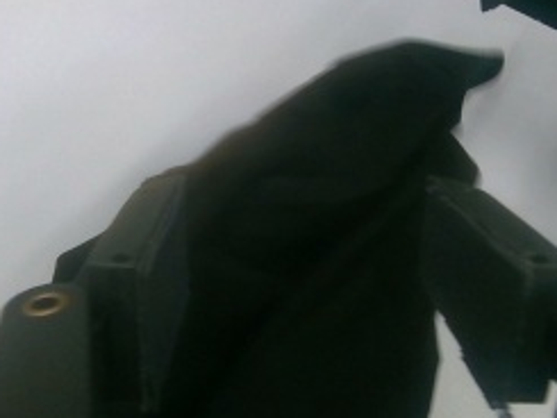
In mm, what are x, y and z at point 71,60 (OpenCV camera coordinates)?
(-132, -95, 303)

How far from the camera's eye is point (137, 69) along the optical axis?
0.31 meters

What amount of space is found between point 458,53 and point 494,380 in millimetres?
350

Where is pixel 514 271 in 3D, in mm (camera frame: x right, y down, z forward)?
(34, 9, 74)

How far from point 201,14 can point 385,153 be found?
0.17 metres

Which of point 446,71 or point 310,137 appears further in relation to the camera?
point 446,71

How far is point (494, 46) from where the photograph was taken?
395 mm

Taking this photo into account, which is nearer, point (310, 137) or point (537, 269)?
point (537, 269)

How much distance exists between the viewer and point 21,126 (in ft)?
0.88

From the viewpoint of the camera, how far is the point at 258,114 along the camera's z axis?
1.009ft

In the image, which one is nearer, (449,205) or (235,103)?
(449,205)

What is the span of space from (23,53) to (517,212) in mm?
321

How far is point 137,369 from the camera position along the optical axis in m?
0.07

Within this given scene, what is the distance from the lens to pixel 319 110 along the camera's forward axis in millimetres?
320

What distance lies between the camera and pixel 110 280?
0.233ft

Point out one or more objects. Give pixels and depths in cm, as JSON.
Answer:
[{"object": "black cloth", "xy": [339, 162], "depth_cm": 29.9}]

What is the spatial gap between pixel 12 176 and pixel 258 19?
20.6 centimetres

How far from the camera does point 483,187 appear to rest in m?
0.31
